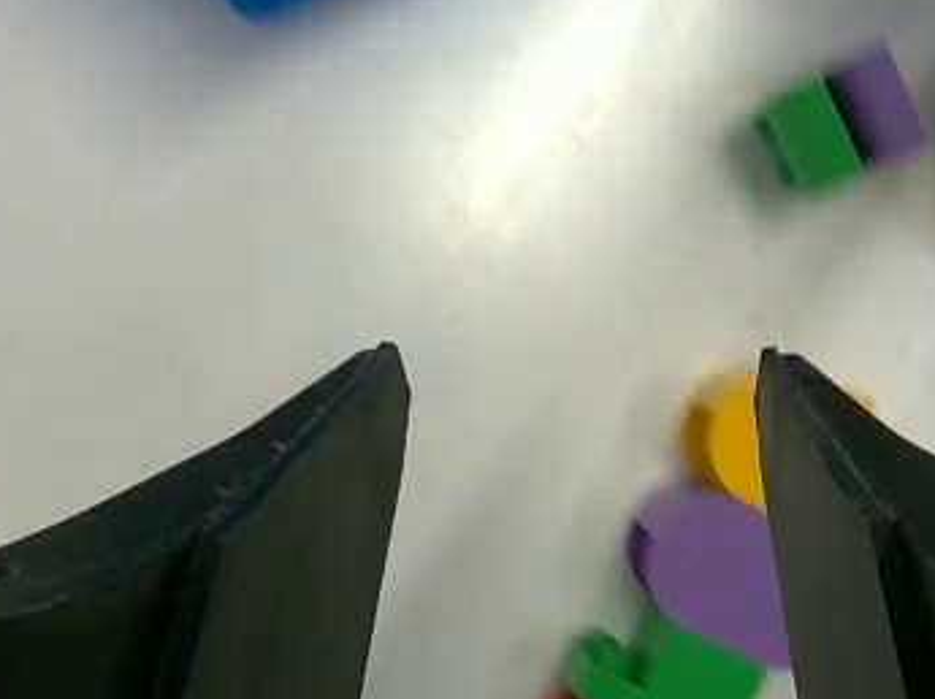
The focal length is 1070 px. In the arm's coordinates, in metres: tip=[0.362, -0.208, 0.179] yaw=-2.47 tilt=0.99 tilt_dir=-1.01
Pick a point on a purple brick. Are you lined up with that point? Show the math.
Purple brick: at (871, 93)
Where the gripper would land if lowered straight down: (509, 372)
Offset right in the picture ~ 0.095 m
Offset up in the picture ~ 0.075 m
Picture right, in the arm's axes = (cos(yaw), sin(yaw)) = (cos(-2.47), sin(-2.47)) = (-0.783, -0.622)
Picture up, in the arm's axes = (-sin(yaw), cos(yaw)) = (0.622, -0.783)
Move = offset right * picture right + offset up * picture up = 0.095 * (-0.783, -0.622) + 0.075 * (0.622, -0.783) = (-0.028, -0.118) m
Target = tip + move = (0.362, -0.208) + (-0.028, -0.118) = (0.334, -0.326) m
Length of the move = sqrt((-0.028)**2 + (-0.118)**2) = 0.121 m
Lined up (within 0.02 m)? 0.121 >= 0.02, so no
